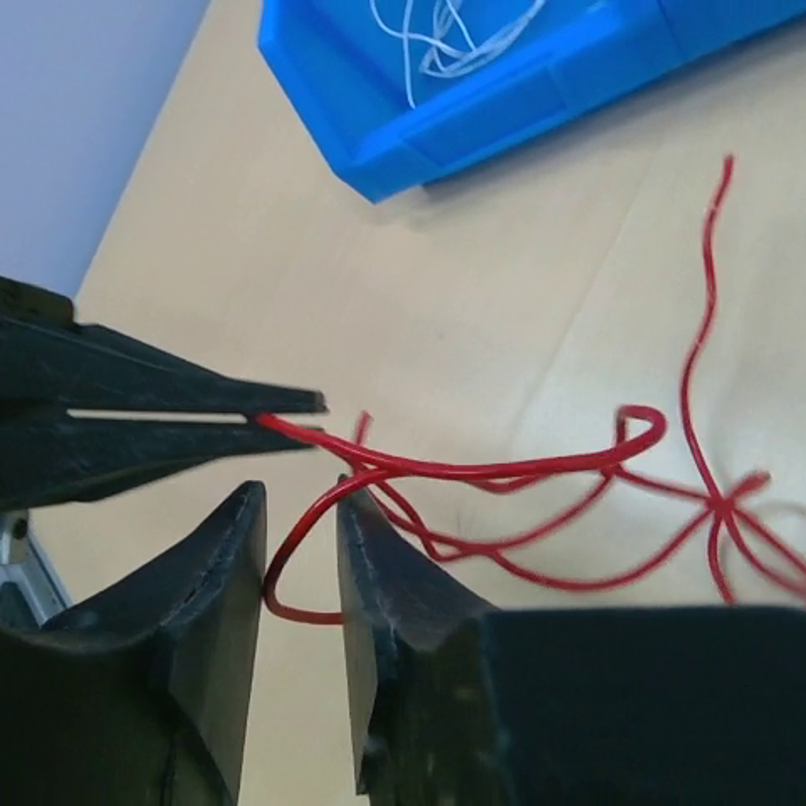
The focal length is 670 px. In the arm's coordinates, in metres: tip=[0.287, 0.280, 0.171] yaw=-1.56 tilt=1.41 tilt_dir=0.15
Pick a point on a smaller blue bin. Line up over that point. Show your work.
Smaller blue bin: pixel (586, 51)
Where the gripper would land: (580, 591)
Gap right in the picture ≈ 0.067 m
Gap up in the picture ≈ 0.177 m
Picture right, in the arm's axes = (cos(yaw), sin(yaw)) = (cos(-1.56), sin(-1.56)) = (0.011, -1.000)
Picture up, in the arm's axes = (-sin(yaw), cos(yaw)) = (1.000, 0.011)
Move = gap right × picture right + gap up × picture up = 0.067 × (0.011, -1.000) + 0.177 × (1.000, 0.011) = (0.178, -0.065) m
New position = tip + move = (0.287, 0.280) + (0.178, -0.065) = (0.465, 0.215) m
Distance to move = √(0.178² + (-0.065)²) = 0.189 m
Lined up before the move (within 0.02 m)? 0.189 ≥ 0.02, so no
